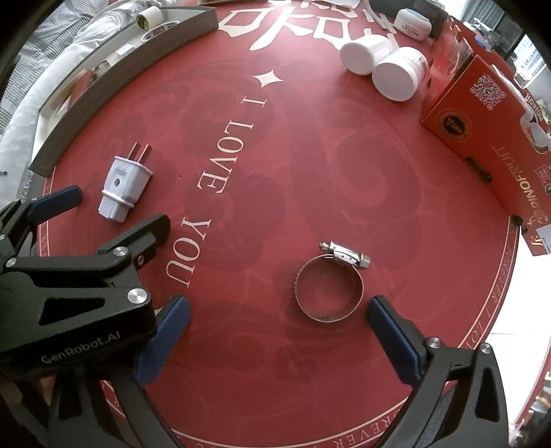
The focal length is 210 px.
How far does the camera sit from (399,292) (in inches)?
4.36

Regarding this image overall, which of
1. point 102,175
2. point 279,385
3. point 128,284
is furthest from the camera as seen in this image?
point 102,175

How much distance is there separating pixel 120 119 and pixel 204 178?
12.8cm

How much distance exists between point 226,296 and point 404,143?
163mm

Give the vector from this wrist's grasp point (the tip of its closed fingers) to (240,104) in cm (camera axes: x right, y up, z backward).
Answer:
(-2.9, 13.4, -0.5)

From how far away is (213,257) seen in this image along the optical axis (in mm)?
115

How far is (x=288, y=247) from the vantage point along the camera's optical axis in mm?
116

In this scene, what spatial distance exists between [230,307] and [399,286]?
0.329ft

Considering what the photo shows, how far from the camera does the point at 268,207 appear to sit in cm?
12.0

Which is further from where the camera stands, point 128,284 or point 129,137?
point 129,137

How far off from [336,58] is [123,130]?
0.210 meters

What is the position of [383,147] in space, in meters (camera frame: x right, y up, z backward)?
(0.075, 0.063, -0.128)

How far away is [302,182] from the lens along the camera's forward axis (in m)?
0.123

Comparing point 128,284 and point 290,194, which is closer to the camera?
point 128,284

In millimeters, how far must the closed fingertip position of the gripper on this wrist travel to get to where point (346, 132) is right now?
118

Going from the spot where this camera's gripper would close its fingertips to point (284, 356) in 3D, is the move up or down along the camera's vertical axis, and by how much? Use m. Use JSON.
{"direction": "down", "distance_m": 0.031}

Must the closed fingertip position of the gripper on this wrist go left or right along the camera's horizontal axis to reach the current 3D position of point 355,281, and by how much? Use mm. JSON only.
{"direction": "right", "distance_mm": 43}

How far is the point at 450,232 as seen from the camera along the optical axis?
117 millimetres

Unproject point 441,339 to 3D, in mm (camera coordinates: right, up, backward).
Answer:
(117, -74, -103)

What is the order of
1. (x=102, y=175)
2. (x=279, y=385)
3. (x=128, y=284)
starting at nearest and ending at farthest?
(x=128, y=284)
(x=279, y=385)
(x=102, y=175)

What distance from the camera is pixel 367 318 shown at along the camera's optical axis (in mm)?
106

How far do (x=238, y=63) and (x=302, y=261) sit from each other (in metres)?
0.183

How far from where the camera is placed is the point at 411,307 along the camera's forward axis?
0.109 metres

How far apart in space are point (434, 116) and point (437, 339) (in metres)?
0.161

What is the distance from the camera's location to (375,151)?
5.01 inches

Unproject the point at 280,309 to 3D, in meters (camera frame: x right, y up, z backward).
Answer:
(0.002, -0.040, -0.110)
